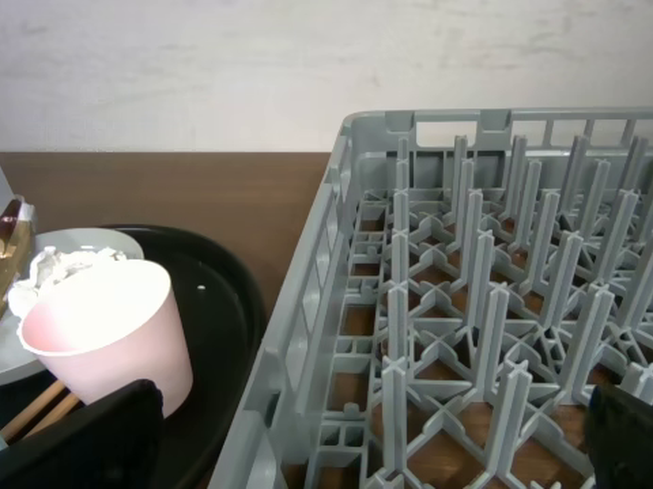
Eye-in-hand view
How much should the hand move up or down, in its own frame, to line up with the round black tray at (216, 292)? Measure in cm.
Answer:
down by 12.8
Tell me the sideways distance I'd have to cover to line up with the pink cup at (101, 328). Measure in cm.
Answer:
left by 17.5
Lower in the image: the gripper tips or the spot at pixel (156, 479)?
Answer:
the spot at pixel (156, 479)
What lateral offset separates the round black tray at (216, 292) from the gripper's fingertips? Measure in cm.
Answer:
left by 13.6
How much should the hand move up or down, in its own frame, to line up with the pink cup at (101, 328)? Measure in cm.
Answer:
down by 9.5
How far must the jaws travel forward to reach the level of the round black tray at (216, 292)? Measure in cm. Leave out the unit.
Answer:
25.9
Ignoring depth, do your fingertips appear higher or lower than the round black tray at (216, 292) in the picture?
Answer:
lower
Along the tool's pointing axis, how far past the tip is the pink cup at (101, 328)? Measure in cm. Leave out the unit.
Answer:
16.0
